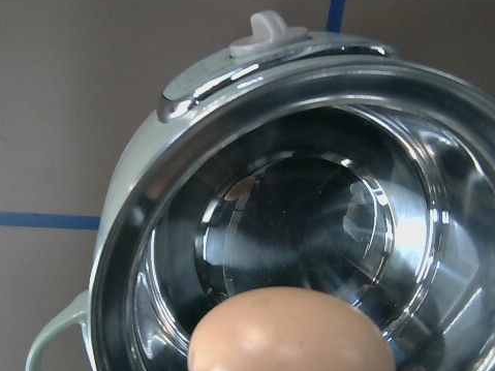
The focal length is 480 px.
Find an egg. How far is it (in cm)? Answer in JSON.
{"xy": [291, 364], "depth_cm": 13.1}
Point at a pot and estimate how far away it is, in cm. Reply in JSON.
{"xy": [314, 160], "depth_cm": 29.3}
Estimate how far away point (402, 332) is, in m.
0.315
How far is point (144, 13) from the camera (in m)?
0.297
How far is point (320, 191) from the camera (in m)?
0.303
